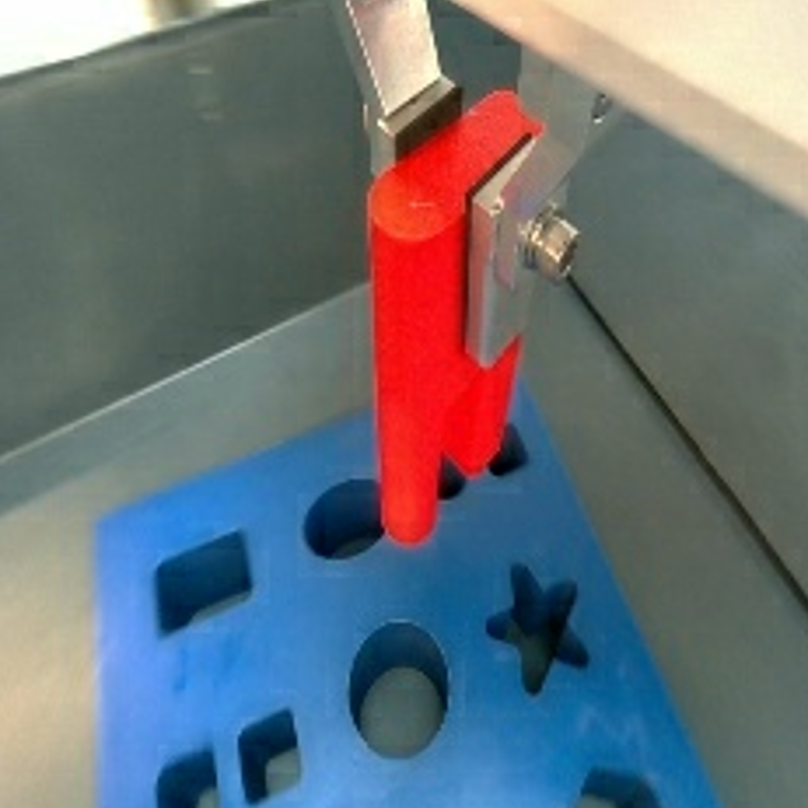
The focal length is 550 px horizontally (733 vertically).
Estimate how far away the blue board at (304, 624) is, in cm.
24.7
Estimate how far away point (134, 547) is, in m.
0.260
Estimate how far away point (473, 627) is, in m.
0.244
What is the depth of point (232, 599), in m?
0.296
